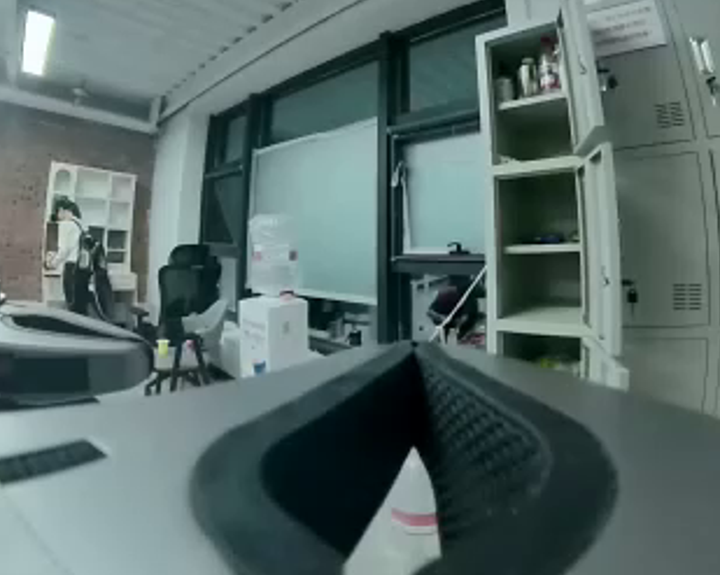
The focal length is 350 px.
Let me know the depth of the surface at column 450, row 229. 189.2 centimeters
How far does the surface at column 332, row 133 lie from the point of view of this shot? 246.5 centimeters
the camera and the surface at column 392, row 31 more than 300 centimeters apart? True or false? false
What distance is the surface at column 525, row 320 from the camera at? 95.1 centimeters
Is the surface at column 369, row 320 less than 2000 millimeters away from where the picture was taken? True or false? false
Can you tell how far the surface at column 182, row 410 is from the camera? 7.1 centimeters
